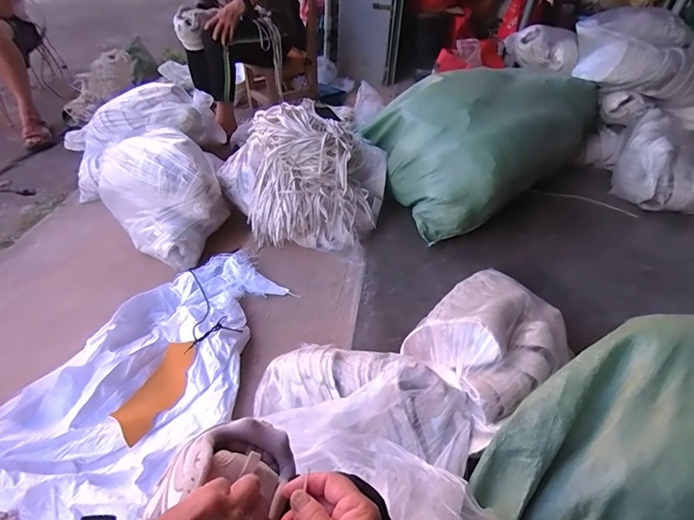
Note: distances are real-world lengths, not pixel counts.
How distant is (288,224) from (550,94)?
99.0cm

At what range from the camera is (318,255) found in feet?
4.29

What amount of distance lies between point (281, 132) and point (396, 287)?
59.7 cm

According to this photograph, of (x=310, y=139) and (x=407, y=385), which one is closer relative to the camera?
(x=407, y=385)

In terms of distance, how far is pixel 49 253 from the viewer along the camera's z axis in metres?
1.32

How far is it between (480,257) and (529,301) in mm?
406

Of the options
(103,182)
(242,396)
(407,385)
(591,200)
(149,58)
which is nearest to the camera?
(407,385)

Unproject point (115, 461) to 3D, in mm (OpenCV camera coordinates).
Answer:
(-463, 403, 800)

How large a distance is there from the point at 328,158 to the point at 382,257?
352mm

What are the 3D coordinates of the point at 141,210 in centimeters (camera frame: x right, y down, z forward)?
(-64.4, -15.7, 125.4)

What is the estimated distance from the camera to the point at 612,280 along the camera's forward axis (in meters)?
1.25

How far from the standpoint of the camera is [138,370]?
3.105 feet

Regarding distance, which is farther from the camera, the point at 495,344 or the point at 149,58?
the point at 149,58

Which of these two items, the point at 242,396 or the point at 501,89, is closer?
the point at 242,396

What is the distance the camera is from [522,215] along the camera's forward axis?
148.1cm

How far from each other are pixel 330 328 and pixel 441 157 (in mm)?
622

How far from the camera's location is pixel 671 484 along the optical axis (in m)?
0.54

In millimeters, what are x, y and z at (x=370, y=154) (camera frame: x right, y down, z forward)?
(85, -377, 1424)

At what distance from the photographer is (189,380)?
2.968ft

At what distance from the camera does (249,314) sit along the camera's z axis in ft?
3.57

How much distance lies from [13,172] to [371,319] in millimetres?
1853

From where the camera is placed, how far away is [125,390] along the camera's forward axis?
923 millimetres

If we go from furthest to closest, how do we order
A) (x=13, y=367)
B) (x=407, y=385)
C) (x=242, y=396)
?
(x=13, y=367) → (x=242, y=396) → (x=407, y=385)
